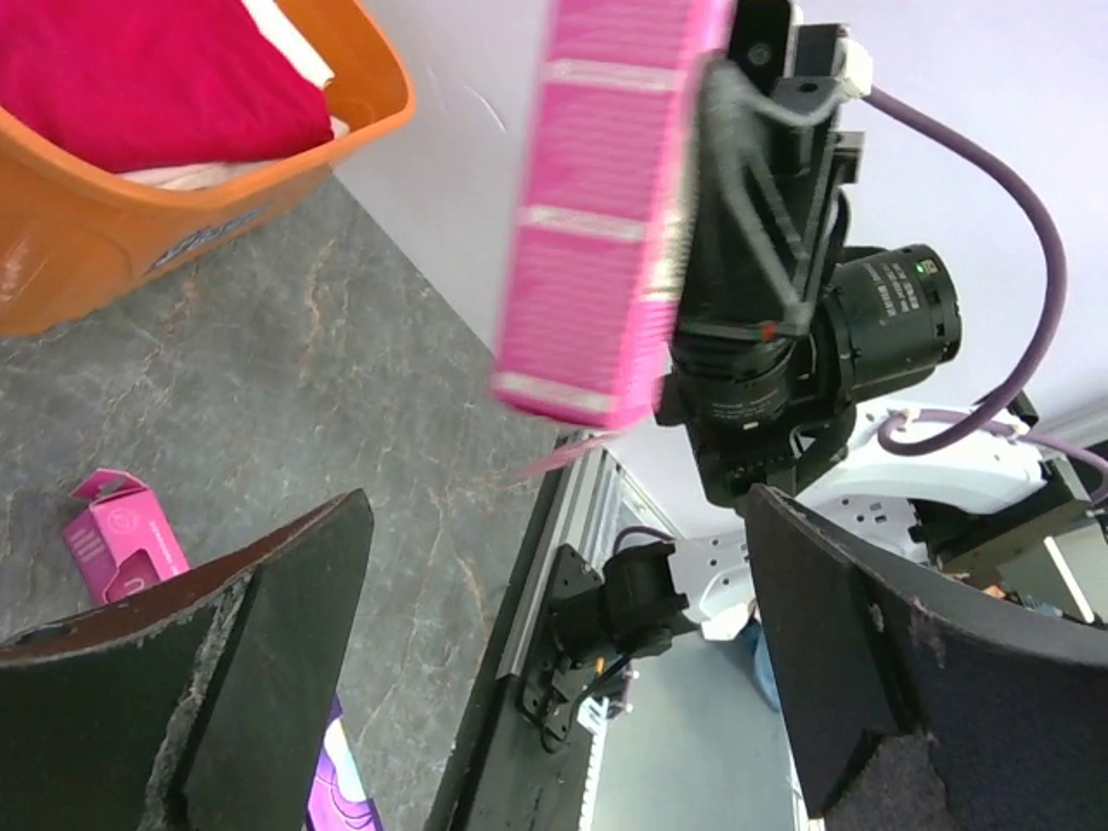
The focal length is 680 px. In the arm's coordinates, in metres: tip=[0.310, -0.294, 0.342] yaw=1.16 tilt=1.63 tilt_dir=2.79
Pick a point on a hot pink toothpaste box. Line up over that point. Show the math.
Hot pink toothpaste box: pixel (598, 246)
Going straight down, the gripper lands at: (29, 804)
Gap right in the image ≈ -0.024 m (as if seen from straight overhead; perspective puts the point's pixel right of the landing spot)
Gap up in the image ≈ 0.038 m
Image right, in the arm's axes = (cos(yaw), sin(yaw)) = (cos(1.16), sin(1.16)) = (0.399, 0.917)
Image up, in the arm's axes = (-sin(yaw), cos(yaw)) = (-0.917, 0.399)
Move = gap right × image right + gap up × image up = -0.024 × (0.399, 0.917) + 0.038 × (-0.917, 0.399) = (-0.044, -0.007) m
New position = tip + move = (0.310, -0.294) + (-0.044, -0.007) = (0.266, -0.301) m
Distance to move = √((-0.044)² + (-0.007)²) = 0.045 m
Lined up before the move (within 0.02 m)? 0.045 ≥ 0.02, so no
